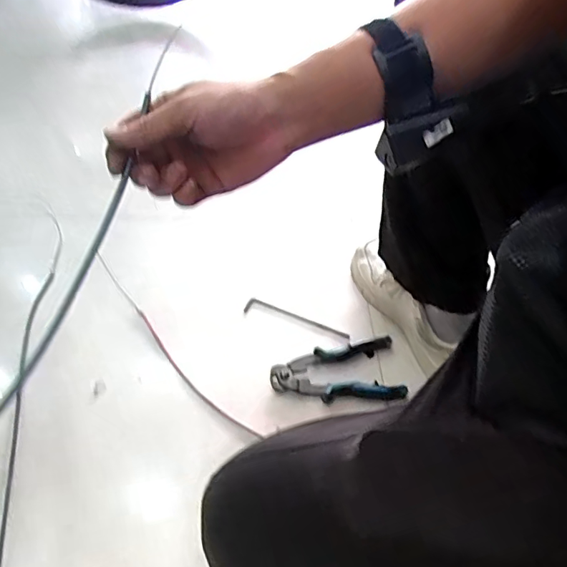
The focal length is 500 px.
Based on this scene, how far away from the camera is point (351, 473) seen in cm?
38.2

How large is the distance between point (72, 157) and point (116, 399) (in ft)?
3.45

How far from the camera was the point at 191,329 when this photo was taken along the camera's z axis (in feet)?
2.65

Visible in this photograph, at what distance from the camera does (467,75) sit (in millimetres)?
361

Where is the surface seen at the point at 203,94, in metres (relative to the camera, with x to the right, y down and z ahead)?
(-0.053, -0.126, 0.331)

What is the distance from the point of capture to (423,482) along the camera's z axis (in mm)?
359

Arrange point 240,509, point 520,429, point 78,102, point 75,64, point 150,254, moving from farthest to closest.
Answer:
point 78,102 > point 75,64 > point 150,254 > point 240,509 > point 520,429

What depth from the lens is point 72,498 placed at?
599 mm

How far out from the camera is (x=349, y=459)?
38.4 centimetres

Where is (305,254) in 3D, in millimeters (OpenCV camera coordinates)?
(35, -46, 793)

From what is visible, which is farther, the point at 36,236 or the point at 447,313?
the point at 36,236

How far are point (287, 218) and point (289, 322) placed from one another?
0.16 meters

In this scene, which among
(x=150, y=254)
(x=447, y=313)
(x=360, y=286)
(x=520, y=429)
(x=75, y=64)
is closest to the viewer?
(x=520, y=429)

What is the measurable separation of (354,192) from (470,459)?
1.497 feet

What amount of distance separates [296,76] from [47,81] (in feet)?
3.37

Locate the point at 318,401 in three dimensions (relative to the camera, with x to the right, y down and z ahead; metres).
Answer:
(0.048, 0.161, 0.677)

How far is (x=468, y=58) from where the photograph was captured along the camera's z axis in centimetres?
35.4

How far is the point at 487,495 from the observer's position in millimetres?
337

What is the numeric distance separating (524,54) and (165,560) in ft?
1.98

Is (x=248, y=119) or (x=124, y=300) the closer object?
(x=248, y=119)

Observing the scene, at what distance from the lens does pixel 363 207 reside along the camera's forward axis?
2.462 feet

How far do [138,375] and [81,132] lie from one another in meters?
0.96

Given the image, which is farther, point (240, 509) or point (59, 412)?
point (59, 412)
